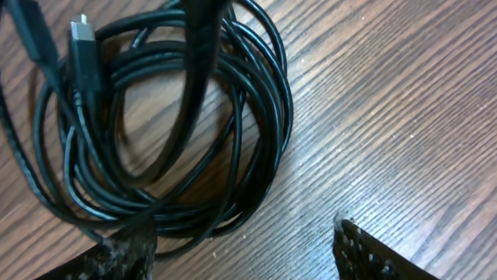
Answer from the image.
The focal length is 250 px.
Q1. Keeping the coil visible while masking the silver-tipped plug, from which side of the image should a card slide in: left or right?
A1. left

Q2. Compared with the coil, which side edge of the frame is the silver-tipped plug farther from, left or right?
A2. right

